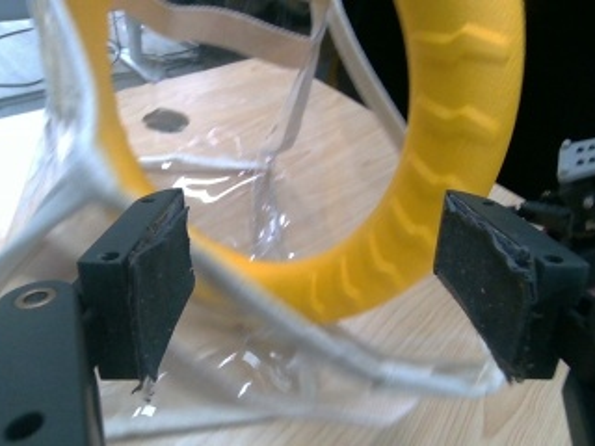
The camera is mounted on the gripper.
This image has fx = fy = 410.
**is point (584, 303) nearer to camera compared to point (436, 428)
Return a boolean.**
True

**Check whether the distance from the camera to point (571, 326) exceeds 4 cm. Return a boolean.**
True

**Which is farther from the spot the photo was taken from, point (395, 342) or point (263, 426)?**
It's point (395, 342).

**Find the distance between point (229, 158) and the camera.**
Looks like 42.8 cm.

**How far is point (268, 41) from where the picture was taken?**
Approximately 28.1 cm.

